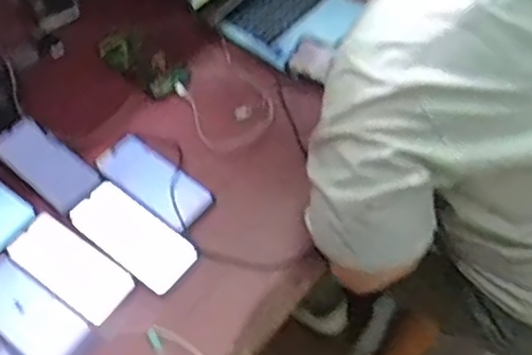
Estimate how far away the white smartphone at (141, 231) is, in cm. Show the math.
Edge pixels: (85, 198), (181, 277)
Real span across the view: about 16.0 cm
Apparent span = sqrt((181 - 85)^2 + (277 - 198)^2) = 124 px
Focal length: about 660 px
Depth = focal length * real span / apparent span = 660 * 16.0 / 124 = 85.2 cm
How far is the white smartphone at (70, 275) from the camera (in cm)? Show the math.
Edge pixels: (26, 229), (119, 304)
Real span across the view: about 15.0 cm
Apparent span = sqrt((119 - 26)^2 + (304 - 229)^2) = 119 px
Depth = focal length * real span / apparent span = 660 * 15.0 / 119 = 83.2 cm
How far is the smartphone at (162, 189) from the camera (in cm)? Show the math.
Edge pixels: (108, 148), (200, 216)
Real span across the view: about 15.5 cm
Apparent span = sqrt((200 - 108)^2 + (216 - 148)^2) = 114 px
Depth = focal length * real span / apparent span = 660 * 15.5 / 114 = 89.7 cm
